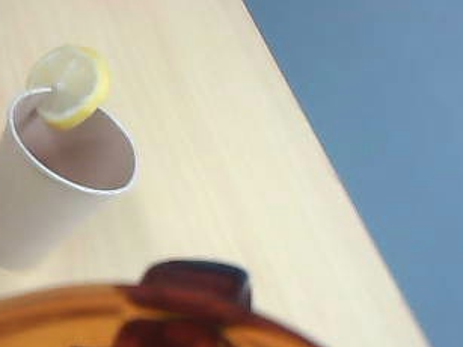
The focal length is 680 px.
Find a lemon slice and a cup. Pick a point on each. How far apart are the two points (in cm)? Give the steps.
Lemon slice: at (71, 73), depth ≈ 38.4 cm
Cup: at (52, 177), depth ≈ 34.3 cm
Offset across the image ≈ 6.0 cm
Depth offset = 38.4 - 34.3 = 4.1 cm
Straight-line distance = √(offset across the image² + depth offset²) = √(6.0² + 4.1²) = 7.3 cm
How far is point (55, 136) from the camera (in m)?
0.41
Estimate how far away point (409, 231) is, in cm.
192.5
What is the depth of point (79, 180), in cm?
41.7
